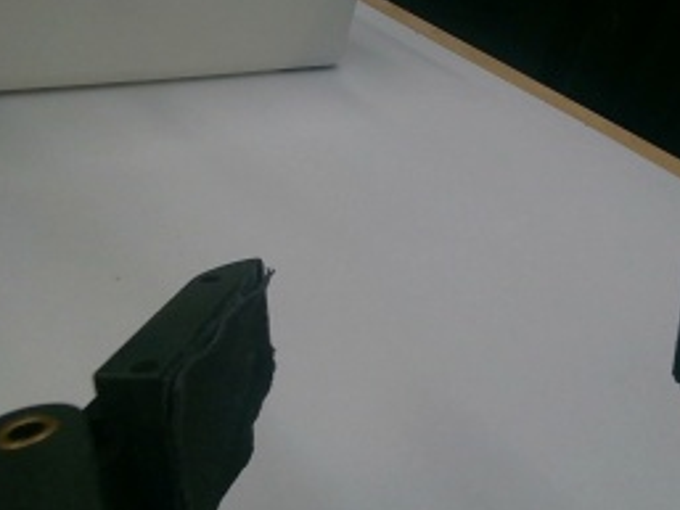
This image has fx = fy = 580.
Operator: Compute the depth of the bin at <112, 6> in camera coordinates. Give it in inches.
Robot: 12.7 in
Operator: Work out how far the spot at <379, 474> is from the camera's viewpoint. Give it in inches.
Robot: 7.2 in
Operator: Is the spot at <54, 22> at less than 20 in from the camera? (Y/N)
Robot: Y
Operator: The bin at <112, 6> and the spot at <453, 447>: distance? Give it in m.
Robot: 0.283 m
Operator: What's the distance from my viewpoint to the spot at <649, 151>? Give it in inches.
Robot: 19.4 in
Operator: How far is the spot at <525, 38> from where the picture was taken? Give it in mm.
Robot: 1488 mm
